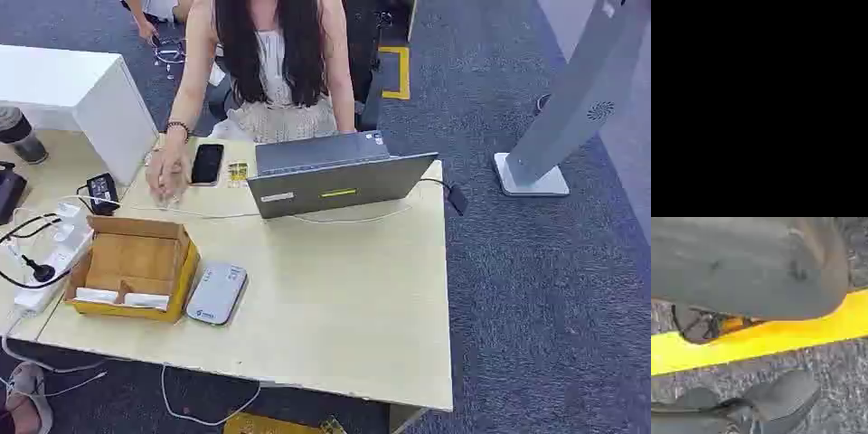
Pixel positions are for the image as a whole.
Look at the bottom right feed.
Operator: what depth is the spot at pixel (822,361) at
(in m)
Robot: Maybe 0.739 meters.
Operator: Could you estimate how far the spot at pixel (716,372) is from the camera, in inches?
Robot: I'd say 30.3 inches.
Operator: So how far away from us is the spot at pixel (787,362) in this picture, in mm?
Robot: About 750 millimeters.
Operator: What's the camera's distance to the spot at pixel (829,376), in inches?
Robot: Around 28.9 inches.
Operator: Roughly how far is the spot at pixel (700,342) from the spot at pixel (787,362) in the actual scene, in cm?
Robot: Approximately 14.5 centimeters.
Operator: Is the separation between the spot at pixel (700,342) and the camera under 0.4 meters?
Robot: no
